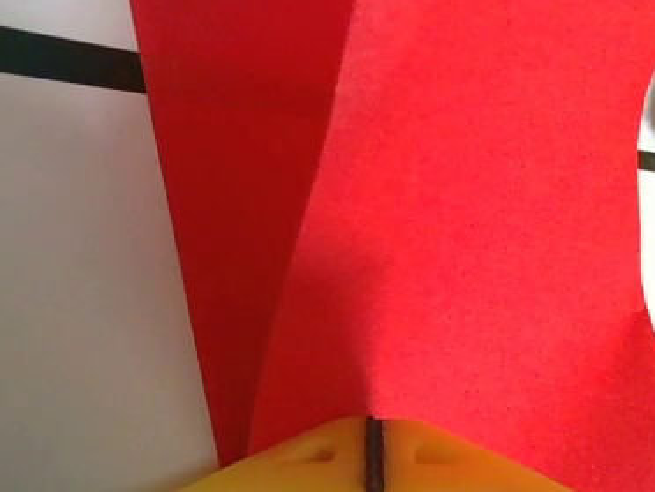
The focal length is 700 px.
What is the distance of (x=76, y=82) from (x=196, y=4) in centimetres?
1.4

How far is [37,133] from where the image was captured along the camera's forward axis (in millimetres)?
64

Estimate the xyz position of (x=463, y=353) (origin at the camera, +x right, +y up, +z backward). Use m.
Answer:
(0.020, -0.016, -0.103)

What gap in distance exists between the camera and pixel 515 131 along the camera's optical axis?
9.8 centimetres

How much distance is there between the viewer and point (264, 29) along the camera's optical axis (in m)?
0.070

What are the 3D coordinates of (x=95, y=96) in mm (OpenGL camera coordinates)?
(-22, 14, -67)

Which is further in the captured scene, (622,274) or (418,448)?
(622,274)

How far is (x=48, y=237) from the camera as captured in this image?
0.067 m

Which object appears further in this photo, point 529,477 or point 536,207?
point 536,207

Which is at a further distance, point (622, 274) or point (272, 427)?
point (622, 274)

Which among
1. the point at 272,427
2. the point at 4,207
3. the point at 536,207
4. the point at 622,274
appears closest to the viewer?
the point at 4,207

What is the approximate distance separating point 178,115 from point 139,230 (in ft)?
0.041

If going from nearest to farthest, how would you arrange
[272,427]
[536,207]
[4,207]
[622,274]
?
1. [4,207]
2. [272,427]
3. [536,207]
4. [622,274]

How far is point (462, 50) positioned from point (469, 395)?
0.051 metres

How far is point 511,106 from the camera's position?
96mm

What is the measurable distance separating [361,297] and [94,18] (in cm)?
4.5

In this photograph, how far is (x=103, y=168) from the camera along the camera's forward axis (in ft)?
0.226

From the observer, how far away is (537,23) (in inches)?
3.65

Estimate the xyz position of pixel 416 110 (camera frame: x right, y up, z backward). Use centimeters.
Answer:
(1.1, 1.7, -8.5)

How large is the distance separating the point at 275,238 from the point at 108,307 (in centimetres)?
1.9

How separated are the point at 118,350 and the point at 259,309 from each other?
1.6cm

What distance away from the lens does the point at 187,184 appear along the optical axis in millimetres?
74

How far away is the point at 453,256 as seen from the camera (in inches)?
3.81
